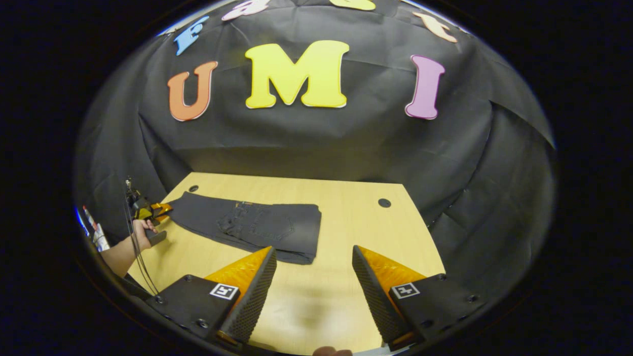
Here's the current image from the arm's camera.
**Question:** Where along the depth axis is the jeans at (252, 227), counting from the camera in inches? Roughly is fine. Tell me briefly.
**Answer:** 17 in or so.

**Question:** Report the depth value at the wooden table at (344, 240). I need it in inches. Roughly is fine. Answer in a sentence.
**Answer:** It's roughly 18 in from the lens.

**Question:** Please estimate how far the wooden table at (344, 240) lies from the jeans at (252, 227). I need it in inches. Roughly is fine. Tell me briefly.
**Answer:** ~11 in

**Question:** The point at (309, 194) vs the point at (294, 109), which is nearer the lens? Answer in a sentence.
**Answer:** That would be the point at (294, 109).

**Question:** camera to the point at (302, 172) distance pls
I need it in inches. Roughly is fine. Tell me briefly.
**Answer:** 27 in, roughly.

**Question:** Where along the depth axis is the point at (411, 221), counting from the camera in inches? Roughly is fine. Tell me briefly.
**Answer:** About 20 in.

